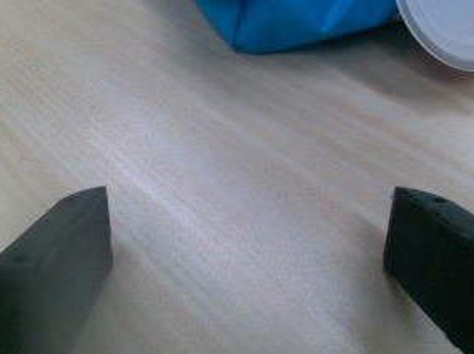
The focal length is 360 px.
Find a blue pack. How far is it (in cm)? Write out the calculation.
Pixel: (268, 19)
Edge pixels: (210, 19), (388, 19)
Apparent span = 388 - 210 = 178 px
Real span ≈ 6.3 cm
Depth = focal length · real span / apparent span = 360 · 6.3 / 178 = 12.7 cm
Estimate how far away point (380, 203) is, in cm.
11.2
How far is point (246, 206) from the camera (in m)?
0.111
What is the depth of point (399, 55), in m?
0.143
